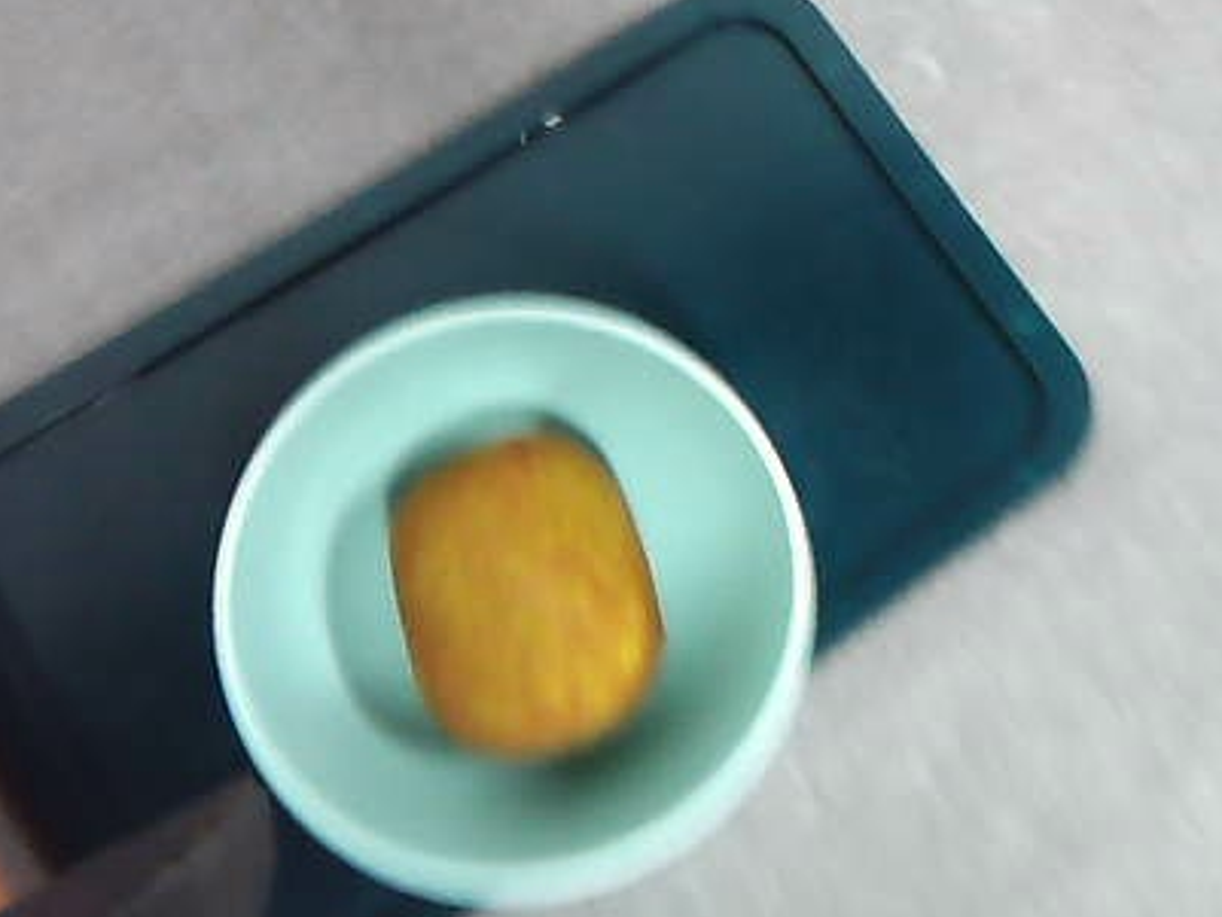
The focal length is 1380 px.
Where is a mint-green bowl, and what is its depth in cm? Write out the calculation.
Pixel: (455, 827)
Edges: (513, 297), (513, 906)
Size in the image = 906 − 297 = 609 px
Physical size ≈ 12.8 cm
Depth = focal length × physical size ÷ size in the image = 1380 × 12.8 ÷ 609 = 29.0 cm
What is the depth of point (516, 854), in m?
0.28
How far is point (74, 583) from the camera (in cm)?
32.9
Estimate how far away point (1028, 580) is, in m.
0.36
